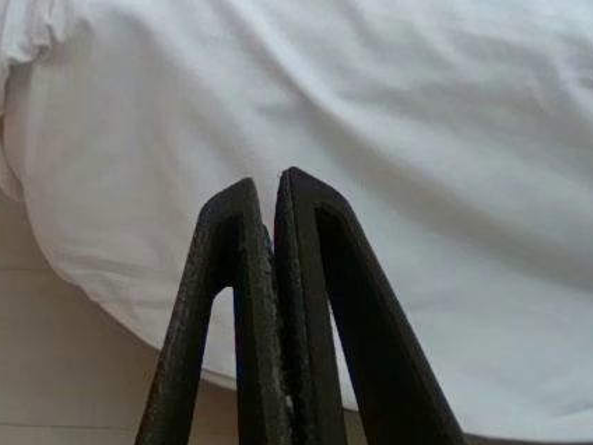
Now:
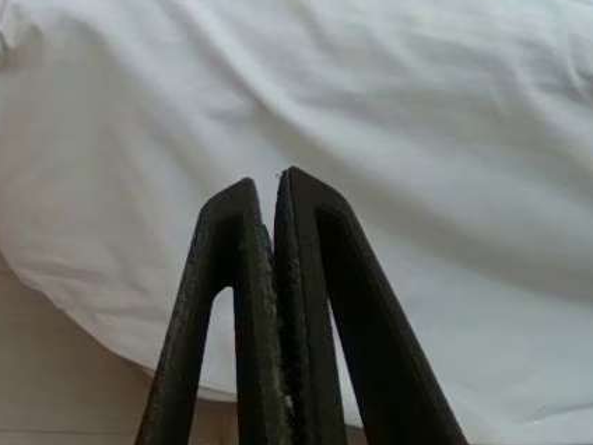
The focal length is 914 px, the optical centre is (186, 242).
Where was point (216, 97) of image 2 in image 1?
[261, 91]
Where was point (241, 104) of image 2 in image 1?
[286, 98]
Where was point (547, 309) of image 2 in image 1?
[582, 305]
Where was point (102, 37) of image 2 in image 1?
[150, 31]
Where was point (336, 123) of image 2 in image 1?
[378, 118]
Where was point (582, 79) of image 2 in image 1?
out of view
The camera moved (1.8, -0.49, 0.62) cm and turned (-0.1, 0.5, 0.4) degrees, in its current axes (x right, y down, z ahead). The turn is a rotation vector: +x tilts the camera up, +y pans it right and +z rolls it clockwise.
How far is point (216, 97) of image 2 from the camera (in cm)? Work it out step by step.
In image 1: (261, 91)
Lens distortion: small
With the camera's turn undone = (261, 91) rotated by (0.1, -0.5, -0.4) degrees = (252, 89)
Shift in x = 252 - 216 = 36 px
Pixels from centre = 252 - 186 = 66 px
Depth = (focal length · move right - pixels from centre · move ahead) / shift = (914 · 1.8 - 66 · 0.62) / 36 = (1645.2 - 40.92) / 36 = 1604.28 / 36 = 44.6 cm
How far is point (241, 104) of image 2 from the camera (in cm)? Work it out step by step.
In image 1: (286, 98)
Lens distortion: small
With the camera's turn undone = (286, 98) rotated by (0.1, -0.5, -0.4) degrees = (277, 96)
Shift in x = 277 - 241 = 36 px
Pixels from centre = 277 - 186 = 91 px
Depth = (focal length · move right - pixels from centre · move ahead) / shift = (914 · 1.8 - 91 · 0.62) / 36 = (1645.2 - 56.42) / 36 = 1588.78 / 36 = 44.1 cm
